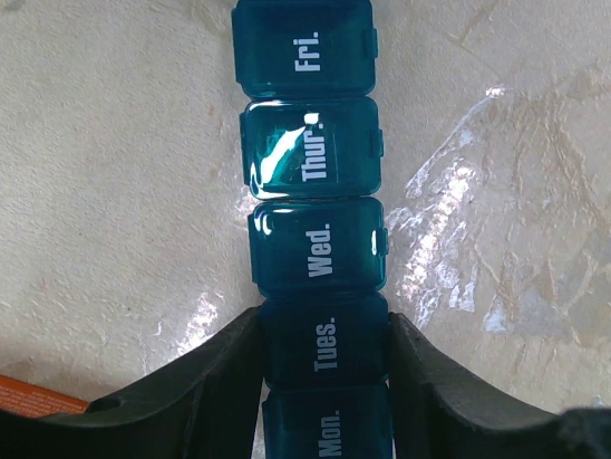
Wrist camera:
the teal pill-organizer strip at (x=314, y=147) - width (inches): 1.1
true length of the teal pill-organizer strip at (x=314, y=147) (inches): 1.6
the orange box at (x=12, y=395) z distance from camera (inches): 5.4
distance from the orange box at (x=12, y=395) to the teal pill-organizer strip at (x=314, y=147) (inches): 4.9
